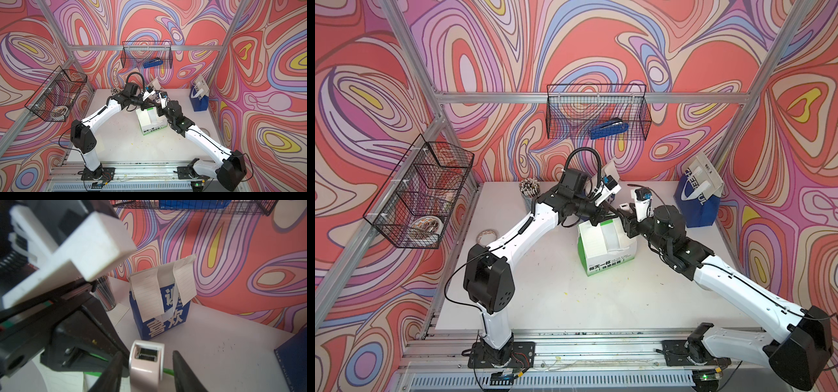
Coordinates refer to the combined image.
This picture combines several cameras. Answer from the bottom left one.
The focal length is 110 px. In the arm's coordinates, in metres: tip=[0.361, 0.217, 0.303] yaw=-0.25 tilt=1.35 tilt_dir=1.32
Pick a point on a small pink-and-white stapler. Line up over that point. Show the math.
Small pink-and-white stapler: pixel (146, 367)
Where the gripper would land: (149, 360)
Gap right in the picture ≈ -0.003 m
Gap up in the picture ≈ -0.006 m
Picture right, in the arm's axes = (cos(yaw), sin(yaw)) = (cos(-0.25), sin(-0.25)) = (0.969, -0.247)
Picture up, in the arm's axes = (-sin(yaw), cos(yaw)) = (0.247, 0.969)
Move = gap right · picture right + gap up · picture up = -0.003 · (0.969, -0.247) + (-0.006) · (0.247, 0.969) = (-0.004, -0.005) m
New position = tip + move = (0.361, 0.217) + (-0.004, -0.005) = (0.357, 0.212) m
Distance to move = √((-0.004)² + (-0.005)²) = 0.006 m
Lined up already (within 0.02 m)? 0.006 < 0.02, so yes
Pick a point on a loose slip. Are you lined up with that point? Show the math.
Loose slip: pixel (120, 312)
Where the gripper would land: (149, 360)
Gap right in the picture ≈ -0.134 m
Gap up in the picture ≈ 0.303 m
Picture right, in the arm's axes = (cos(yaw), sin(yaw)) = (cos(-0.25), sin(-0.25)) = (0.969, -0.247)
Picture up, in the arm's axes = (-sin(yaw), cos(yaw)) = (0.247, 0.969)
Move = gap right · picture right + gap up · picture up = -0.134 · (0.969, -0.247) + 0.303 · (0.247, 0.969) = (-0.055, 0.327) m
New position = tip + move = (0.361, 0.217) + (-0.055, 0.327) = (0.306, 0.544) m
Distance to move = √((-0.055)² + 0.327²) = 0.332 m
Lined up (within 0.02 m)? 0.332 ≥ 0.02, so no
